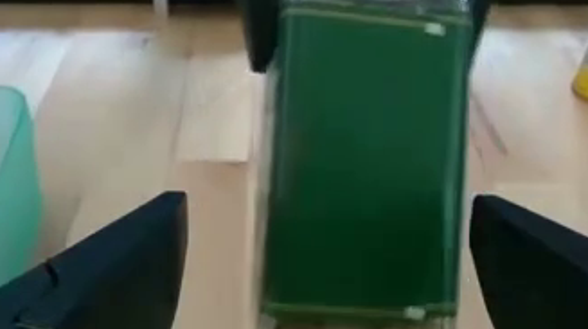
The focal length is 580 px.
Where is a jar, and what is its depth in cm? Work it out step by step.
Position in the image: (365, 112)
Edge pixels: (267, 102), (464, 115)
Apparent span = √((464 − 267)² + (115 − 102)²) = 197 px
Physical span ≈ 4.1 cm
Depth = focal length × physical span ÷ apparent span = 580 × 4.1 ÷ 197 = 12.1 cm
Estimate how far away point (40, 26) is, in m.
0.471
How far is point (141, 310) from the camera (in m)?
0.082
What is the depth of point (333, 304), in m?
0.117
